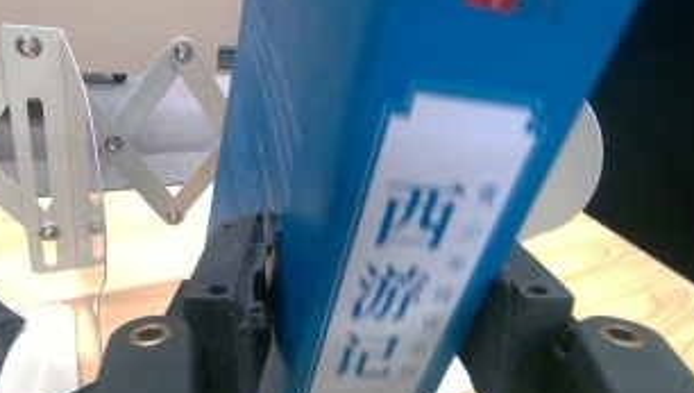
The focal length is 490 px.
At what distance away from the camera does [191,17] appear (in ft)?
4.461

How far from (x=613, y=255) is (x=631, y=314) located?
3.50 inches

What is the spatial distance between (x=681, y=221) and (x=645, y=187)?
0.351 ft

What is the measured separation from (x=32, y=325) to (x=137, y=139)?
5.248 ft

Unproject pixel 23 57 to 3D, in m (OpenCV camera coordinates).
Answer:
(-0.140, -0.060, 0.204)

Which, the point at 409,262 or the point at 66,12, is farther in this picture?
the point at 66,12

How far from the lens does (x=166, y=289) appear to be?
0.981ft

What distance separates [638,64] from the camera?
3.897ft

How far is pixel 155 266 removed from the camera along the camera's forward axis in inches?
12.35

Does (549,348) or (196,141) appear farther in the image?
(196,141)

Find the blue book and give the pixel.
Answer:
[411,180]

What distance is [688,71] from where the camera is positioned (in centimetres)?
109.3

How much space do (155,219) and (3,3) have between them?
1117mm

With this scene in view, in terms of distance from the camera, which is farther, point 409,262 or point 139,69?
point 139,69

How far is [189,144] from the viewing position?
1770mm

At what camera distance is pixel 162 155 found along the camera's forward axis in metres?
1.664

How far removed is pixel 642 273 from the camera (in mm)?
457

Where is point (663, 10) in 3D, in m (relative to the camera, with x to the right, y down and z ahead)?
(0.672, -0.396, 1.139)
